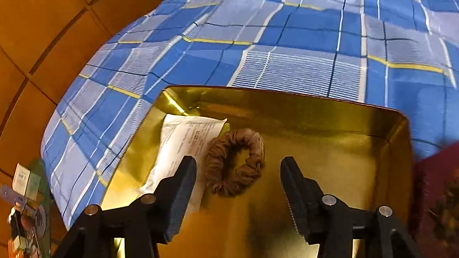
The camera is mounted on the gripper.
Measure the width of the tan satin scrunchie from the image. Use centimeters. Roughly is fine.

I'd estimate 6 centimeters.

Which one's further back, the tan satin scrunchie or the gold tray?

The tan satin scrunchie is farther.

